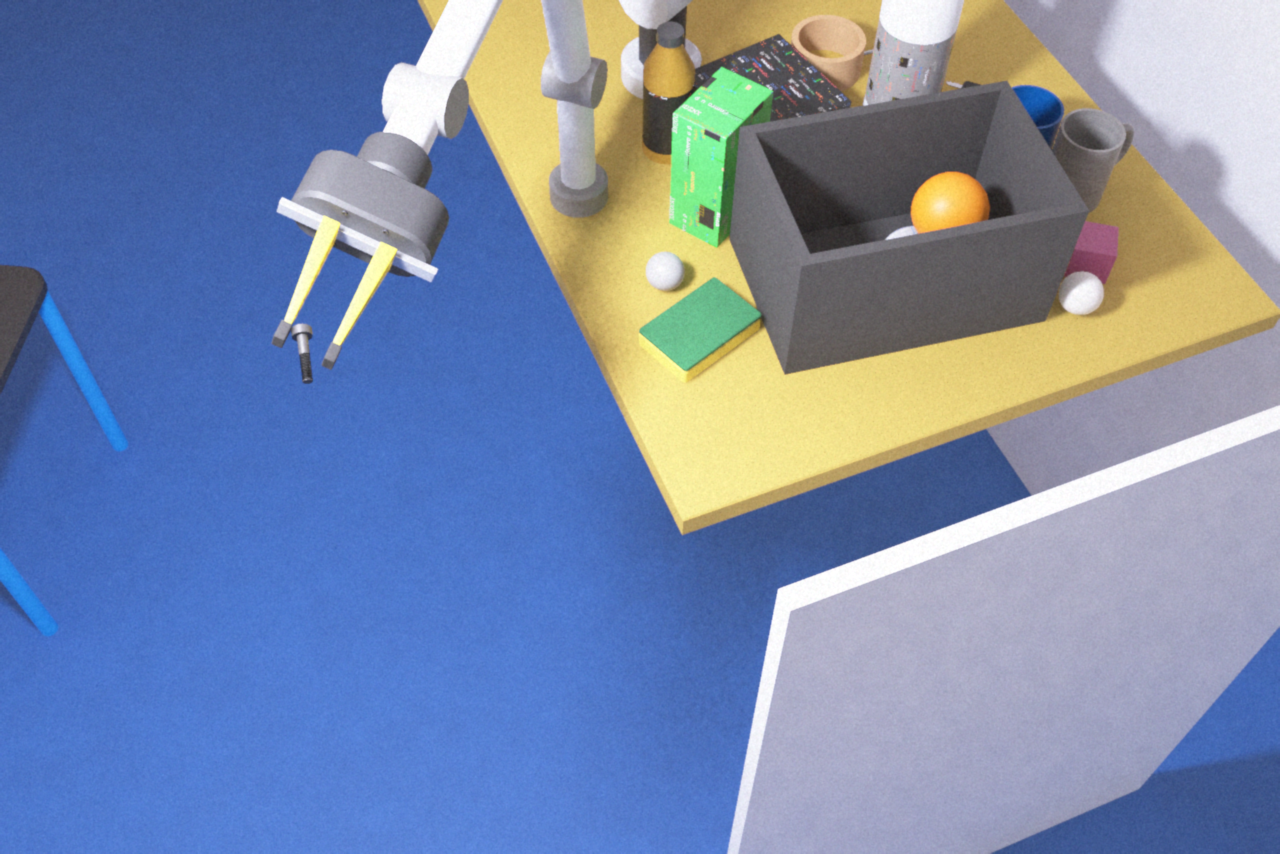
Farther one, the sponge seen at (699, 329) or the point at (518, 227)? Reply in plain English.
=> the point at (518, 227)
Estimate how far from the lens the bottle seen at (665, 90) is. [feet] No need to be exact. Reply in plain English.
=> Somewhere near 5 feet.
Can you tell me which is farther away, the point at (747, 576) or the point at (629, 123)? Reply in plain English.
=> Probably the point at (747, 576).
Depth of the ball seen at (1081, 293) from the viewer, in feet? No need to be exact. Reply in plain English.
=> I'd say 5 feet.
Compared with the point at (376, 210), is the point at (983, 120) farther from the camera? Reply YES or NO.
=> YES
